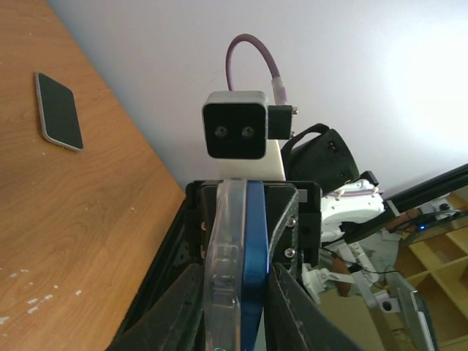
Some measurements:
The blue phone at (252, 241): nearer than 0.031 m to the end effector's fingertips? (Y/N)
Y
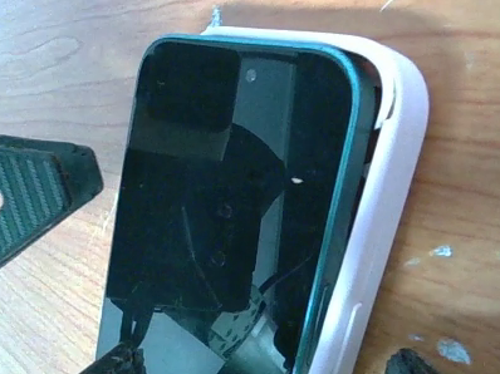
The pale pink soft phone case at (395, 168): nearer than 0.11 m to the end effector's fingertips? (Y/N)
Y
